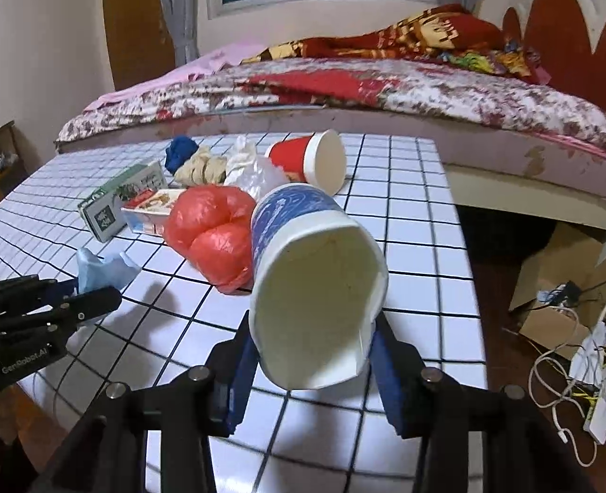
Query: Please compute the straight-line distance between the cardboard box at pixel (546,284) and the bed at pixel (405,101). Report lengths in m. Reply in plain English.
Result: It's about 0.703 m.
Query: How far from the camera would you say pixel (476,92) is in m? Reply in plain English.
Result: About 0.465 m.
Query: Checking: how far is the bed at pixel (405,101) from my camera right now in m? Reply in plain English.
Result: The camera is 0.476 m from the bed at pixel (405,101).
